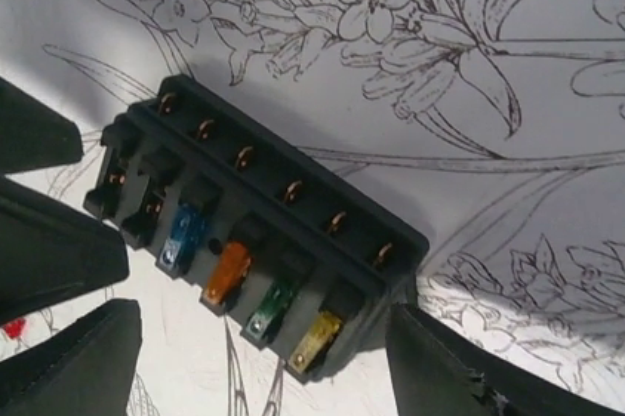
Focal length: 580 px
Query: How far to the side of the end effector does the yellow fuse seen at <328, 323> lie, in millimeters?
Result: right: 20 millimeters
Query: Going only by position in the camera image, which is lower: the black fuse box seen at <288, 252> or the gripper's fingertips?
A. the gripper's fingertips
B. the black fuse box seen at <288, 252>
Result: A
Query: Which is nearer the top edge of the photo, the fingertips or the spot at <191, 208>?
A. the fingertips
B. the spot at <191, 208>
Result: B
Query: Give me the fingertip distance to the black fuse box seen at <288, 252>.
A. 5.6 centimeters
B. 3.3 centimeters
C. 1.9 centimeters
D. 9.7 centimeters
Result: C
